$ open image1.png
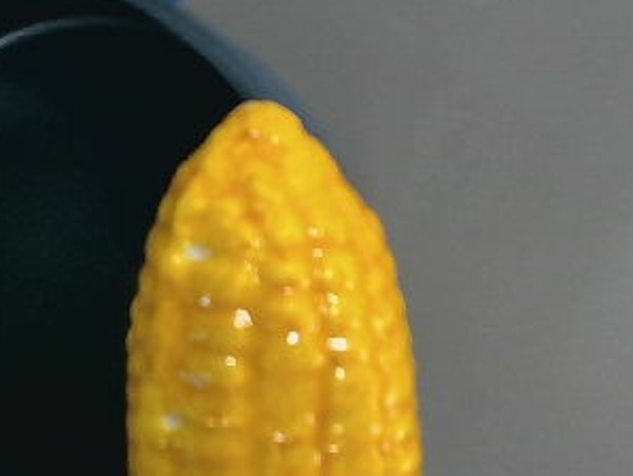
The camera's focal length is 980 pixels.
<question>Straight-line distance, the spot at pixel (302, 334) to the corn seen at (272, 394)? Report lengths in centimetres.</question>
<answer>0.9</answer>
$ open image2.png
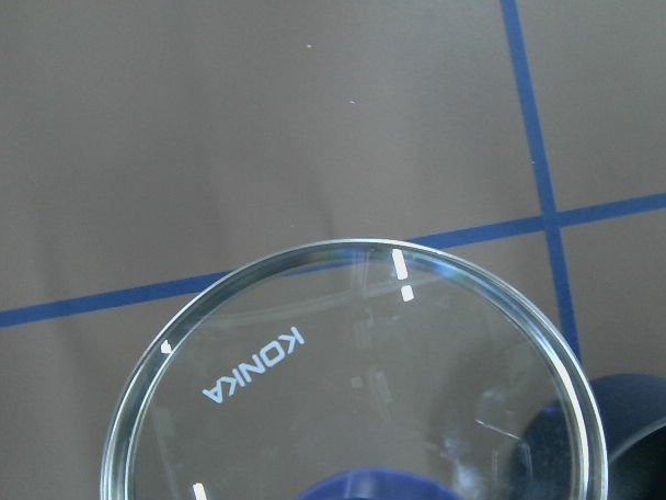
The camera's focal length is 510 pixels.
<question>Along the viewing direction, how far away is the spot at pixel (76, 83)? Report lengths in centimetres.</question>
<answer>32.1</answer>
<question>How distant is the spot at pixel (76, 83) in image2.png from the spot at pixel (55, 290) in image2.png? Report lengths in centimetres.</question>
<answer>13.1</answer>
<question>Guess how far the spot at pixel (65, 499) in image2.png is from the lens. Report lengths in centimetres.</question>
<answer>32.8</answer>
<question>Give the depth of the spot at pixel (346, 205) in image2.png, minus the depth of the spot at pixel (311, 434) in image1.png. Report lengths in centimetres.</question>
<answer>19.7</answer>
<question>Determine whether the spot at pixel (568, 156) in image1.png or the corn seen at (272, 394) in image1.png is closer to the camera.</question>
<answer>corn seen at (272, 394) in image1.png</answer>
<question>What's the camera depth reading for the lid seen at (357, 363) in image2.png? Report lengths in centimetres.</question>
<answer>24.6</answer>
